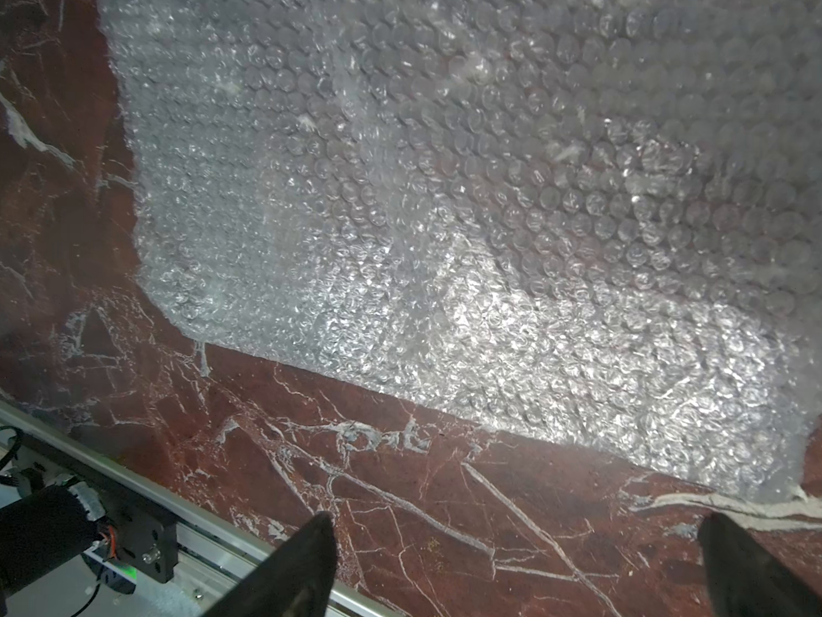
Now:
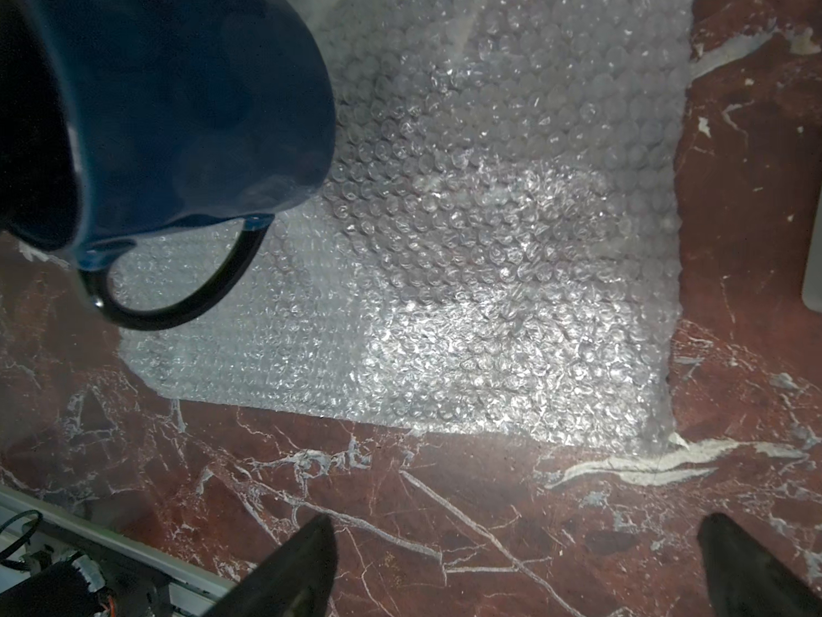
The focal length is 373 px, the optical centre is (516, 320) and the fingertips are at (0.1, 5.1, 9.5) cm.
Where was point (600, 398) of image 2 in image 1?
[726, 437]
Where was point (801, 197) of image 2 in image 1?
out of view
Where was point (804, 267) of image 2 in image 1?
out of view
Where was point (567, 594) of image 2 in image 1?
[628, 612]
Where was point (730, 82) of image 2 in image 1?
out of view
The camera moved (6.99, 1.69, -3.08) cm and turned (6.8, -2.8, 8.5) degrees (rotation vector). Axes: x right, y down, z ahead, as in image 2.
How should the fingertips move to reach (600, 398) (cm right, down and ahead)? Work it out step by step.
In image 1: (726, 437)
Lens distortion: small
Corrected for the turn = (726, 437) rotated by (-6.8, 2.8, -8.5) degrees = (780, 455)
Parallax in x = 780 - 600 = 180 px
Pixels from centre = 780 - 516 = 264 px
Depth = (focal length * move right - pixels from centre * move ahead) / parallax = (373 * 6.99 - 264 * (-3.08)) / 180 = (2607.27 - (-813.12)) / 180 = 3420.39 / 180 = 19.0 cm
Right of the camera: about 4.3 cm
Down from the camera: about 3.7 cm
Offset = (right, down, depth) - fingertips = (4.3, 3.7, 19.0) - (0.1, 5.1, 9.5) = (4.2, -1.4, 9.5) cm
Is that point where the fingertips would close? no
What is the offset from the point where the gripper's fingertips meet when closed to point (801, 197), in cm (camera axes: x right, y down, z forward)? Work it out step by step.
In image 1: out of view, so can't triangulate
Estimated depth: about 15.9 cm
Right of the camera: about 12.2 cm
Down from the camera: about -4.9 cm
Offset = (right, down, depth) - fingertips = (12.2, -4.9, 15.9) - (0.1, 5.1, 9.5) = (12.1, -10.0, 6.4) cm
Is that point where the fingertips would close? no
